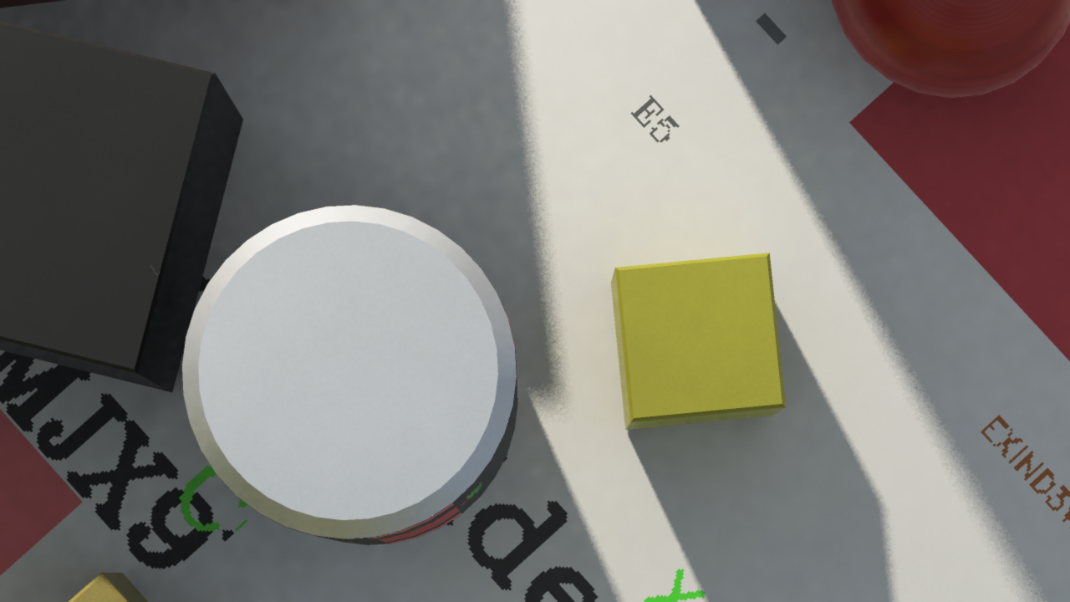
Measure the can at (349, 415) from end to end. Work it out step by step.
Actual span ≈ 7.4 cm
Edges: (349, 206), (349, 542)
Span in pixels = 542 - 206 = 336 px
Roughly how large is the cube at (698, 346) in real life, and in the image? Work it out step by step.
Actual span ≈ 4.0 cm
Edges: (689, 260), (706, 421)
Span in pixels = √((706 - 689)² + (421 - 260)²) = 162 px
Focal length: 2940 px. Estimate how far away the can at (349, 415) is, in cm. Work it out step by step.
Depth = focal length · actual span / span in pixels = 2940 · 7.4 / 336 = 64.8 cm
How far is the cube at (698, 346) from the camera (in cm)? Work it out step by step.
Depth = focal length · actual span / span in pixels = 2940 · 4.0 / 162 = 72.6 cm
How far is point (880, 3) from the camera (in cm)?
71.8
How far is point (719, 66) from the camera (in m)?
0.766
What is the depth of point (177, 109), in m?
0.692
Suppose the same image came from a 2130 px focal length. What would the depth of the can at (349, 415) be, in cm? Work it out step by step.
Depth = focal length · actual span / span in pixels = 2130 · 7.4 / 336 = 46.9 cm
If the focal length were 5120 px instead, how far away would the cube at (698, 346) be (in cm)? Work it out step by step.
Depth = focal length · actual span / span in pixels = 5120 · 4.0 / 162 = 126.4 cm
